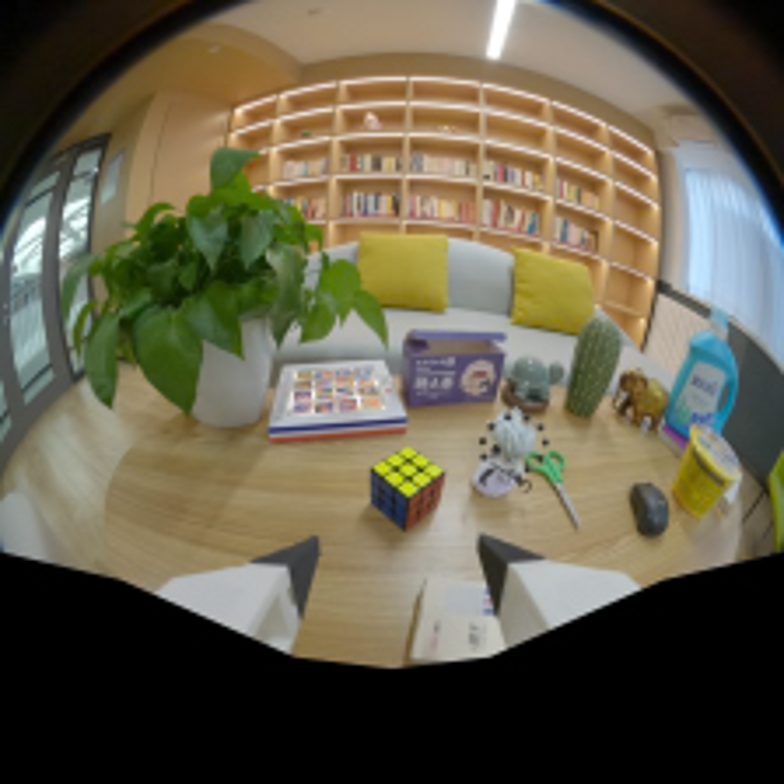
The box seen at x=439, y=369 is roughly 11 cm across.
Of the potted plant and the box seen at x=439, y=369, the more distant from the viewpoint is the box.
